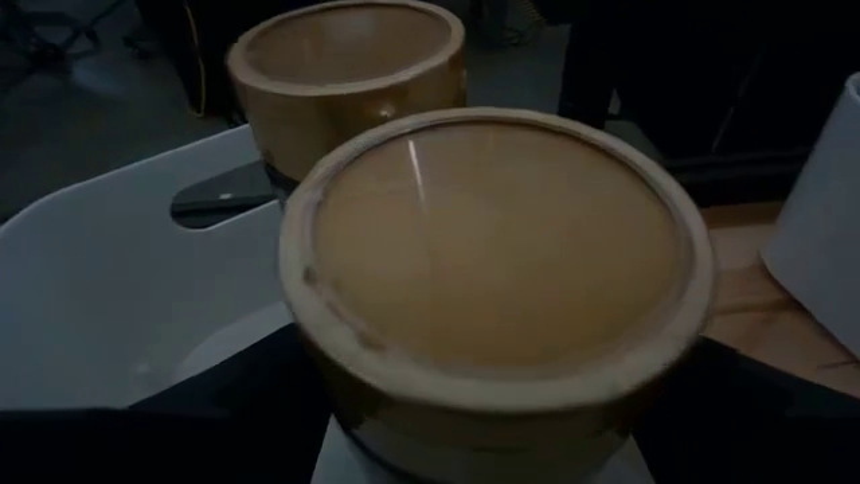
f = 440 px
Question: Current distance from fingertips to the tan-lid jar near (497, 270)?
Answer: 1.4 inches

